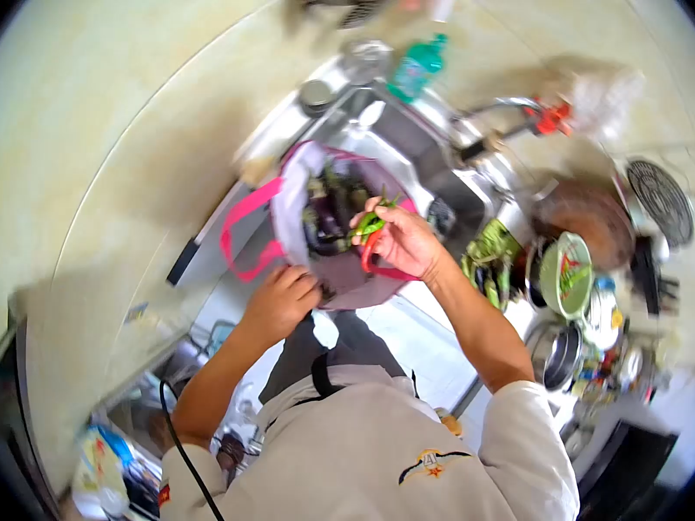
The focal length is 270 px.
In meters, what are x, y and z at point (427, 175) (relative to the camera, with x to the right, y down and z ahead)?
(0.287, -0.301, 0.888)

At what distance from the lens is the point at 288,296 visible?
375 millimetres

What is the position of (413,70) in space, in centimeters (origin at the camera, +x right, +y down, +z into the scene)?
(17.2, -49.5, 55.2)

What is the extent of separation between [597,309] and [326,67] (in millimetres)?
1251

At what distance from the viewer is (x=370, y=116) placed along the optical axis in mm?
634

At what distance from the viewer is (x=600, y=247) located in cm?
54.0

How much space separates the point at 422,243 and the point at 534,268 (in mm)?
608

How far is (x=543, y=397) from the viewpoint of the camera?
0.806 feet

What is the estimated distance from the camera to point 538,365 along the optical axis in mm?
689

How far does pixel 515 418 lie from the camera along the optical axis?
0.713ft

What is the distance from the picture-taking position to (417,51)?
0.494m

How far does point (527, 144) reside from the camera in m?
0.561

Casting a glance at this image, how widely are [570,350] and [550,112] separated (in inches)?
36.18

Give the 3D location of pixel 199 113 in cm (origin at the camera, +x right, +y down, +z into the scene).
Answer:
(-24.0, -23.2, 33.3)

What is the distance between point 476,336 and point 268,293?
1.014 feet

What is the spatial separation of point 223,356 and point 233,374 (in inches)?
1.30

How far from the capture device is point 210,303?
129.0 cm
